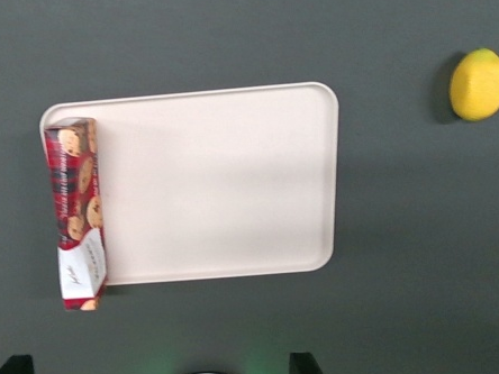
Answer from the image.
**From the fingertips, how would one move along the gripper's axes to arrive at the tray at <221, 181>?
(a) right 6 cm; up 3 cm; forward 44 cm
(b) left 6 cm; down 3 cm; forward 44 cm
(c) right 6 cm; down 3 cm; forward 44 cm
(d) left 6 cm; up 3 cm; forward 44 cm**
a

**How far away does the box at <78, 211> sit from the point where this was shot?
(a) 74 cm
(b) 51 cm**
b

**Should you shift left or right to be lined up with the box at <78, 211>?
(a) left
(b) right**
a

